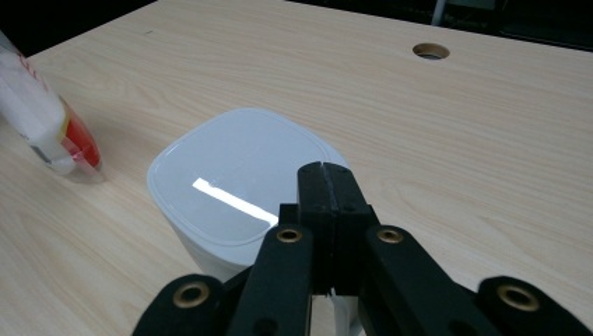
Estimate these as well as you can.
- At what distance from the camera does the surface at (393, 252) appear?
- Approx. 6.6 cm
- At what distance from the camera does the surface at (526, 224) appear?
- Approx. 23.7 cm
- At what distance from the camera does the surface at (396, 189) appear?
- Approx. 26.5 cm
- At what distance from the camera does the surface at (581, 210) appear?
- Approx. 24.3 cm
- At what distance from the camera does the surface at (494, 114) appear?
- Approx. 32.7 cm
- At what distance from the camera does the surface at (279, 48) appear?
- Approx. 44.9 cm
